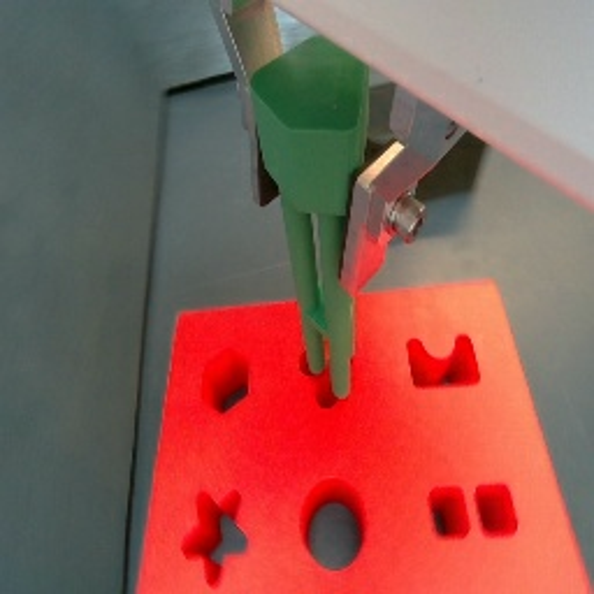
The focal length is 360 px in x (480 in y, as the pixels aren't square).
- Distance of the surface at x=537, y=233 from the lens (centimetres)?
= 32.7
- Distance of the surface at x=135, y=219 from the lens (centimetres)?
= 36.2
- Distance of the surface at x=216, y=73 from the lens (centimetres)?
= 47.8
